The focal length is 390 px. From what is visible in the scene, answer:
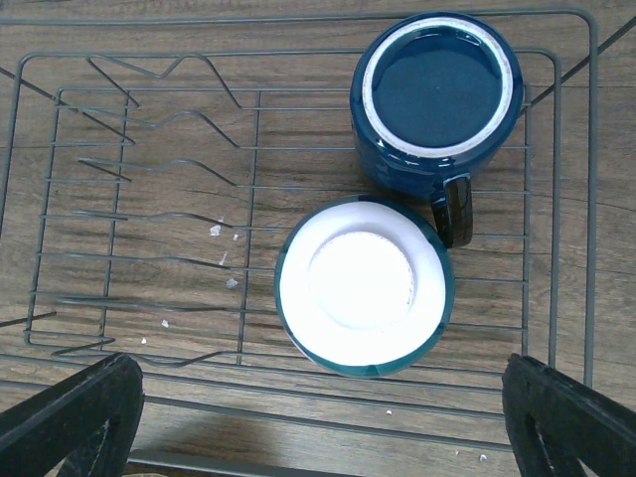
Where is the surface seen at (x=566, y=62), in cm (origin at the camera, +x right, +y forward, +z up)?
(18.4, 28.2, 13.0)

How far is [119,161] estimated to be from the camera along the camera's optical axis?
32.4 centimetres

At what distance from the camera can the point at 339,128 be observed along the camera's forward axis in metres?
0.30

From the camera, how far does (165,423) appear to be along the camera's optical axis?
0.30 m

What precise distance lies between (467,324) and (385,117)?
16.9 centimetres

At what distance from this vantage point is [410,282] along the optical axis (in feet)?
0.65

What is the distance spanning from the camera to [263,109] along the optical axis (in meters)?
0.29

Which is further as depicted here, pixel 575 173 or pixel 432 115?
pixel 575 173

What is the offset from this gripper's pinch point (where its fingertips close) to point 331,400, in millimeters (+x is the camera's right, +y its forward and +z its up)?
(10, 190, -86)

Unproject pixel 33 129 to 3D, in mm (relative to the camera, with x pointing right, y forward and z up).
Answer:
(-250, 339, 96)

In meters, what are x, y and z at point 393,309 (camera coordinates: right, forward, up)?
(0.039, 0.198, -0.036)

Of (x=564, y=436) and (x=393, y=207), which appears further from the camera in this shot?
(x=393, y=207)

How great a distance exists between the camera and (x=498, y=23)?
291 millimetres

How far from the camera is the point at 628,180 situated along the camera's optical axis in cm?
26.9

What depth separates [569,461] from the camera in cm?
7.8

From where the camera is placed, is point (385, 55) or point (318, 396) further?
point (318, 396)

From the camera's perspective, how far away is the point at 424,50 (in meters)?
0.18

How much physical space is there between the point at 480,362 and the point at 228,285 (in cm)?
19.5

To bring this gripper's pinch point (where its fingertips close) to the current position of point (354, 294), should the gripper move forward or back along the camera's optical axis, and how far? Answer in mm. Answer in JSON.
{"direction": "forward", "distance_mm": 106}

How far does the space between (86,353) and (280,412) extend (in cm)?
16.7

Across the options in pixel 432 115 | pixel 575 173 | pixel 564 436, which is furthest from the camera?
pixel 575 173

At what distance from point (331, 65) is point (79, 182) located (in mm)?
232

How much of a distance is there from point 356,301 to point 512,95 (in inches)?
4.78

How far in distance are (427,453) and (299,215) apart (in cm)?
19.6

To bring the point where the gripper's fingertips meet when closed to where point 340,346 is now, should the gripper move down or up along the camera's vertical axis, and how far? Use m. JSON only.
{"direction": "down", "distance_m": 0.023}

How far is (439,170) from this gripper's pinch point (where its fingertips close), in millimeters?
121

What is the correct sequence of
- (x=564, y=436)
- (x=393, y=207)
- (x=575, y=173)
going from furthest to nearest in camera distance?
(x=575, y=173)
(x=393, y=207)
(x=564, y=436)
